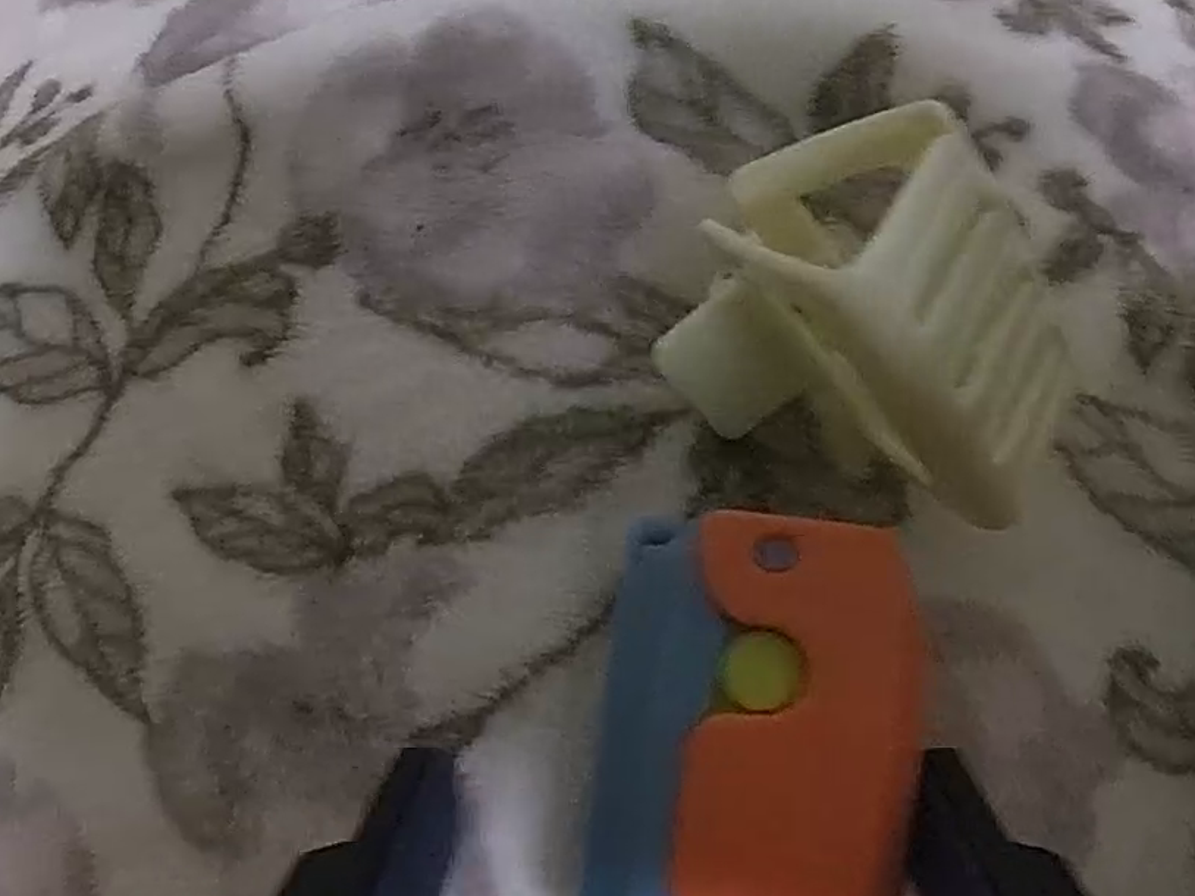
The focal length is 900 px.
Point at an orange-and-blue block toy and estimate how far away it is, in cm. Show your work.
Position in the image: (768, 655)
Edges: (595, 766), (910, 803)
Span in pixels = sqrt((910 - 595)**2 + (803 - 766)**2) = 317 px
Physical span ~ 4.0 cm
Depth = focal length * physical span / span in pixels = 900 * 4.0 / 317 = 11.4 cm
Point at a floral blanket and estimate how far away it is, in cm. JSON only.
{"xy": [75, 384], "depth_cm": 14.0}
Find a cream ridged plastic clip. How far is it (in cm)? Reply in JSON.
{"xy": [924, 350], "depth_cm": 9.6}
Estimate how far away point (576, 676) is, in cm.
12.9
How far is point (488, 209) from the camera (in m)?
0.150
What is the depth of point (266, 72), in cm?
15.4
